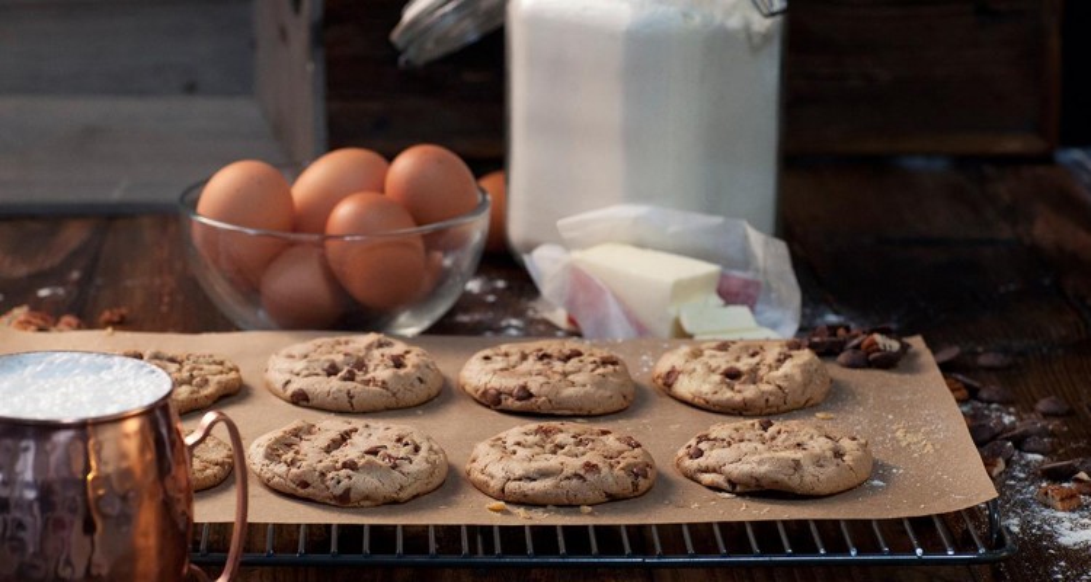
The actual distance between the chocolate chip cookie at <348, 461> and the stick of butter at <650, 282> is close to 0.256 m.
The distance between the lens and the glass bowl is 1.139 m.
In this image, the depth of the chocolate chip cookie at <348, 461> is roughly 0.955 m.
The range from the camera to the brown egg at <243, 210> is 1.139 m.
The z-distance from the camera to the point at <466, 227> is 1.168 m.
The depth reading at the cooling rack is 0.932 m.
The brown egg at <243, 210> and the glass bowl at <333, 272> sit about 0.055 m from each other.
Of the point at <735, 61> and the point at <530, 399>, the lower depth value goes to the point at <530, 399>.
